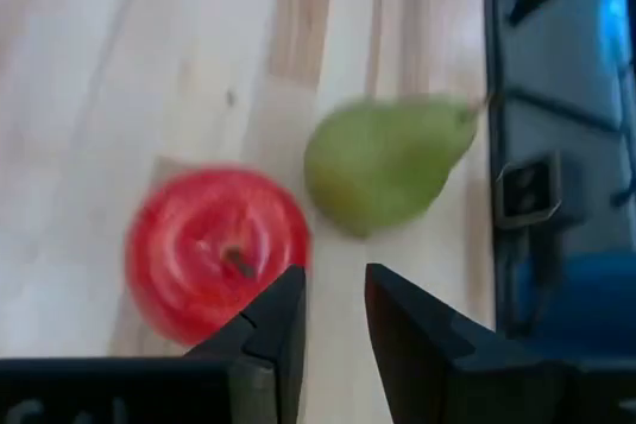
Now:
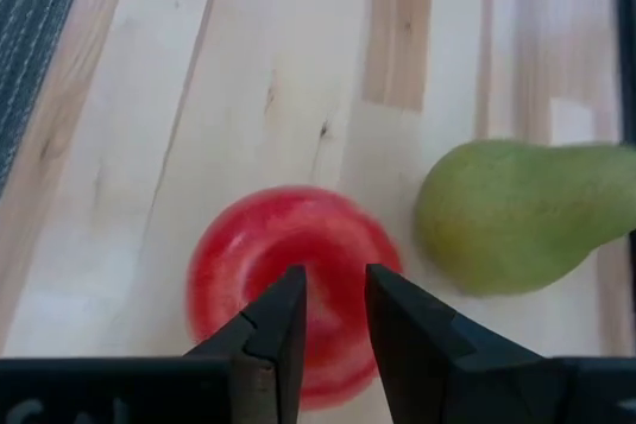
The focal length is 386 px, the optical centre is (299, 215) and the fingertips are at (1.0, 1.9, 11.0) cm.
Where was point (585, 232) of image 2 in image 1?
[423, 169]
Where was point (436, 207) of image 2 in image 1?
[319, 161]
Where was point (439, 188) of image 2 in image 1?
[320, 145]
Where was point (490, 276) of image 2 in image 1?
[364, 217]
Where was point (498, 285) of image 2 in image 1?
[372, 224]
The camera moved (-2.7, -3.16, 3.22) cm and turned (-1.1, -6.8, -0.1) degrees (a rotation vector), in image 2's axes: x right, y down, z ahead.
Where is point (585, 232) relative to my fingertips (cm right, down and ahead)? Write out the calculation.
In image 1: (423, 169)
Lens distortion: small
With the camera's turn undone = (423, 169) rotated by (1.1, 6.8, 0.1) degrees = (476, 159)
Disparity in x = 476 - 585 = -109 px
Pixels from centre = 476 - 299 = 177 px
Depth = (focal length * move right - pixels from centre * move ahead) / disparity = (386 * (-2.7) - 177 * 3.22) / (-109) = (-1042.2 - 569.94) / (-109) = -1612.14 / (-109) = 14.8 cm
Right of the camera = (x - centre x) * depth / focal length = (585 - 299) * 14.8 / 386 = 11.0 cm
Down from the camera = (y - centre y) * depth / focal length = (232 - 215) * 14.8 / 386 = 0.7 cm
Offset = (right, down, depth) - fingertips = (11.0, 0.7, 14.8) - (1.0, 1.9, 11.0) = (10.0, -1.2, 3.8) cm
Would the fingertips close on that exact spot? no
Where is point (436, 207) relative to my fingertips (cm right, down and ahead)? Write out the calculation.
In image 1: (319, 161)
Lens distortion: small
With the camera's turn undone = (319, 161) rotated by (1.1, 6.8, 0.1) degrees = (366, 153)
Disparity in x = 366 - 436 = -70 px
Pixels from centre = 366 - 299 = 67 px
Depth = (focal length * move right - pixels from centre * move ahead) / disparity = (386 * (-2.7) - 67 * 3.22) / (-70) = (-1042.2 - 215.74) / (-70) = -1257.94 / (-70) = 18.0 cm
Right of the camera = (x - centre x) * depth / focal length = (436 - 299) * 18.0 / 386 = 6.4 cm
Down from the camera = (y - centre y) * depth / focal length = (207 - 215) * 18.0 / 386 = -0.4 cm
Offset = (right, down, depth) - fingertips = (6.4, -0.4, 18.0) - (1.0, 1.9, 11.0) = (5.4, -2.3, 7.0) cm
Would the fingertips close on that exact spot? no
